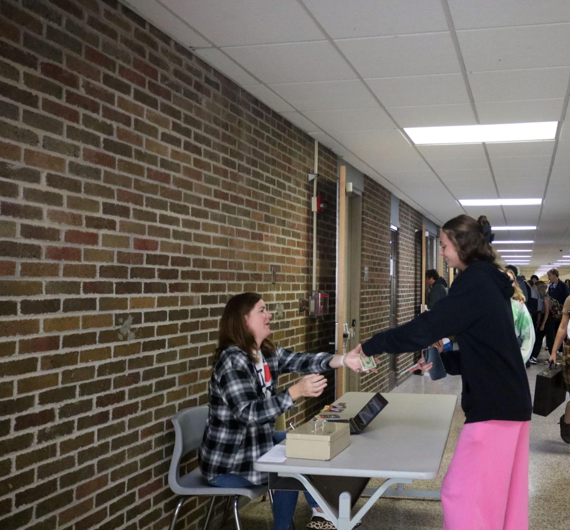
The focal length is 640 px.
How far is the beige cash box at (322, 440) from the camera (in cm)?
244.3
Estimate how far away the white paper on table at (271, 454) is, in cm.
248.1
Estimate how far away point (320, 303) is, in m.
5.379
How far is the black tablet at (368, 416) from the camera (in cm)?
293.6
